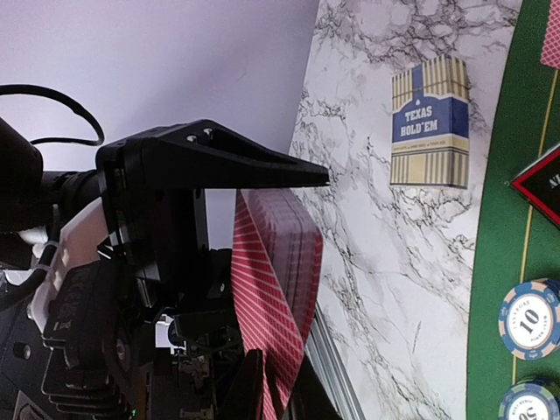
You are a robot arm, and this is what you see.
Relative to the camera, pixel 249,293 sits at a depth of 11 centimetres.
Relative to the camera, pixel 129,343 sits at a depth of 9 centimetres.
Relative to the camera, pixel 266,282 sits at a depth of 9 centimetres.
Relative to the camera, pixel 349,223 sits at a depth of 32 centimetres.
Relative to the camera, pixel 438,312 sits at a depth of 18 centimetres.
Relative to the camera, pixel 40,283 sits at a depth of 8 centimetres.
